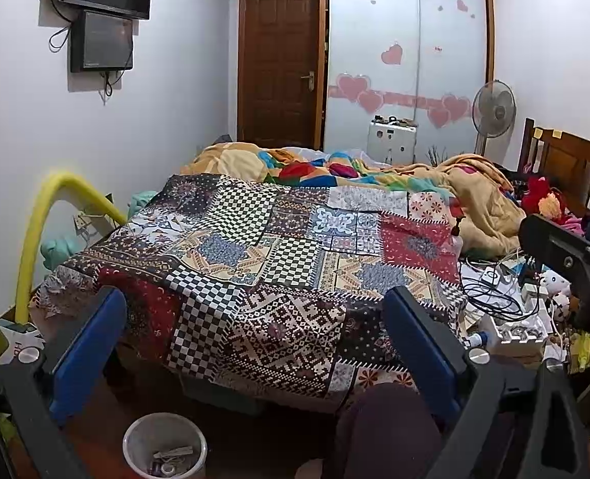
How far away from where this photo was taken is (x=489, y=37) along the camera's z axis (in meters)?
1.93

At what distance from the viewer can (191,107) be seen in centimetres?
226.7

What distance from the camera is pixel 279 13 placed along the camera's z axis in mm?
2585

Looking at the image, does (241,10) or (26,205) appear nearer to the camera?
(26,205)

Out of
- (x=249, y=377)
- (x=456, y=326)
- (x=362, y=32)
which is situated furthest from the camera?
(x=362, y=32)

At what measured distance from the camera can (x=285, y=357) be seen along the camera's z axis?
0.57 meters

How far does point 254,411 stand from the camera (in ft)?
2.70

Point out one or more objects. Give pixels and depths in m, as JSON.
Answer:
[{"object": "yellow foam tube", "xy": [39, 229], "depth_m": 0.961}, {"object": "small white trash bin", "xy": [164, 452], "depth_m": 0.633}, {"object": "patchwork quilt", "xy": [279, 259], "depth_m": 0.742}]

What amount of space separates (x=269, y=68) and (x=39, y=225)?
2707mm

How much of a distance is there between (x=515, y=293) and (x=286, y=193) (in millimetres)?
810

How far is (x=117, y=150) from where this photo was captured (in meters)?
1.48

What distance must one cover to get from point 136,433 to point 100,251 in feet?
1.51

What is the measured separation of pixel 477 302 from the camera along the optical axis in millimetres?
743

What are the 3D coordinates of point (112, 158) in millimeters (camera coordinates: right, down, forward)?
(-986, -424, 1453)

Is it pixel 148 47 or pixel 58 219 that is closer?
pixel 58 219

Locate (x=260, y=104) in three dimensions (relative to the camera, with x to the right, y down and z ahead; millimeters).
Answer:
(-340, -1415, 3066)

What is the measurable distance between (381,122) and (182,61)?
61.88 inches

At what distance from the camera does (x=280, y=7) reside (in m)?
2.55
